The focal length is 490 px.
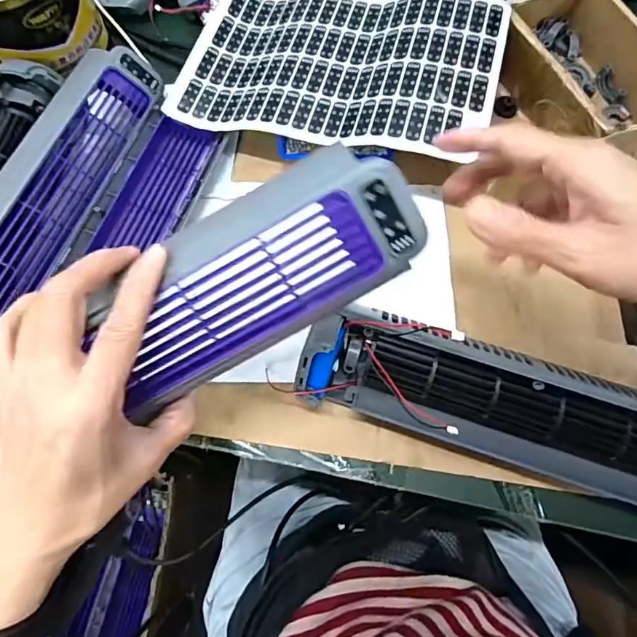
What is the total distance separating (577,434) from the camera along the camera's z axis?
340 mm

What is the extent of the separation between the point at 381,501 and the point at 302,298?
0.925ft

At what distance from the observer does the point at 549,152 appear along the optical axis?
22.5 centimetres

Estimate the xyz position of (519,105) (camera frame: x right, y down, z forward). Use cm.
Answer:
(20.2, -21.5, 46.0)

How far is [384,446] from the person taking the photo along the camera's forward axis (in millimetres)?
385

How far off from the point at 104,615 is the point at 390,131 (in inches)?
27.40

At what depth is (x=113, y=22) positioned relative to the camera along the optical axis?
1.570ft

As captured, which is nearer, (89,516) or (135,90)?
(89,516)

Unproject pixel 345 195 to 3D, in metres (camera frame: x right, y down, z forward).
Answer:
(0.013, -0.061, 0.230)

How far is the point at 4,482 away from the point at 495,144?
289mm

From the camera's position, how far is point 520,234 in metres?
0.22

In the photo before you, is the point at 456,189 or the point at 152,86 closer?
the point at 456,189

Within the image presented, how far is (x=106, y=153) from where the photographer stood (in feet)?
1.38

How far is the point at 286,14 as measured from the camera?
0.46 m

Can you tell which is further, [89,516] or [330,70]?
[330,70]

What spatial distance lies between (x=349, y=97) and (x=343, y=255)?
0.23m

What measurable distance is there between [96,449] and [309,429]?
18.5cm

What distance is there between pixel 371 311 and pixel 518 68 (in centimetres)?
30.3

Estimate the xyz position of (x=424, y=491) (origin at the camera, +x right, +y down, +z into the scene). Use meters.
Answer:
(0.080, 0.125, 0.383)

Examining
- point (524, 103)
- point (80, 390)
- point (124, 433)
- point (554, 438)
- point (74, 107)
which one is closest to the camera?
point (80, 390)

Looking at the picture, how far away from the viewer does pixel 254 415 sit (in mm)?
387

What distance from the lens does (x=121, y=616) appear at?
69.5 centimetres

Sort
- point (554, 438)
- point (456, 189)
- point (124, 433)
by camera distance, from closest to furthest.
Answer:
point (124, 433)
point (456, 189)
point (554, 438)
